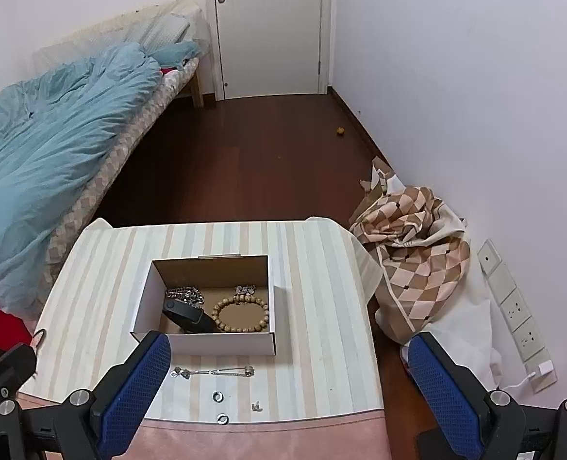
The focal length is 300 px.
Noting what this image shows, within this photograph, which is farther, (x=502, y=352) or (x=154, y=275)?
(x=502, y=352)

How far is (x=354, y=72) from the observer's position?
171.0cm

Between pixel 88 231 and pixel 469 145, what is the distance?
1.029 m

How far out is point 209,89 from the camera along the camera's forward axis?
7.389ft

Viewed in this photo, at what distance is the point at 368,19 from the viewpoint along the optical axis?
1.292m

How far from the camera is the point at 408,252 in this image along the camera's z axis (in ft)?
2.751

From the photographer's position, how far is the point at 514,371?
53.8 centimetres

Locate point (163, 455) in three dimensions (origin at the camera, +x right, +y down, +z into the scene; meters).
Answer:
(-0.149, 0.271, 0.266)

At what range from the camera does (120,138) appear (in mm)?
884

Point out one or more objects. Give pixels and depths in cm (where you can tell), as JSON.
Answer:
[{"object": "tiny earring", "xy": [258, 405], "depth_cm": 32.1}, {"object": "black band", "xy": [189, 316]}, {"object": "thin silver chain", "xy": [214, 372]}, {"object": "blue duvet", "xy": [24, 163]}, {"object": "open cardboard box", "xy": [203, 343], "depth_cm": 33.9}, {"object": "striped table", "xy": [319, 307], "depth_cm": 42.6}]

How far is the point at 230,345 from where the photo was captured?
343mm

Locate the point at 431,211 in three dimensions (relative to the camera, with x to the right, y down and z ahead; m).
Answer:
(0.469, -0.064, 0.872)

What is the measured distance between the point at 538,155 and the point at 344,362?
2.029 ft

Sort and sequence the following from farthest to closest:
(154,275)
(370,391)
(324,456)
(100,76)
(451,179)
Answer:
(100,76) > (451,179) > (154,275) > (370,391) > (324,456)

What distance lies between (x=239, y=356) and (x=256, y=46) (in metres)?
2.314

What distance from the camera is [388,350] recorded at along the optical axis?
2.623 ft

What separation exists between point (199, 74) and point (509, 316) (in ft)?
8.157

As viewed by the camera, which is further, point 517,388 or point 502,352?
point 502,352
